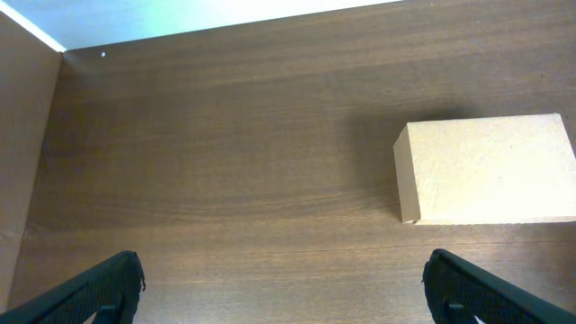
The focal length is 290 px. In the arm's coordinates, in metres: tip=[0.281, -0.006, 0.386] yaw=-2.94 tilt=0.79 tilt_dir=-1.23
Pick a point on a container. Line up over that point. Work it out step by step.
Container: pixel (490, 171)
Going straight down, the gripper lands at: (321, 261)
Gap right in the picture ≈ 0.223 m
Gap up in the picture ≈ 0.112 m
Picture right, in the arm's axes = (cos(yaw), sin(yaw)) = (cos(-2.94), sin(-2.94)) = (-0.980, -0.200)
Picture up, in the arm's axes = (-sin(yaw), cos(yaw)) = (0.200, -0.980)
Move = gap right · picture right + gap up · picture up = 0.223 · (-0.980, -0.200) + 0.112 · (0.200, -0.980) = (-0.196, -0.154) m
New position = tip + move = (0.281, -0.006) + (-0.196, -0.154) = (0.085, -0.160) m
Length of the move = √((-0.196)² + (-0.154)²) = 0.249 m
Lined up before moving (within 0.02 m)? 0.249 ≥ 0.02, so no
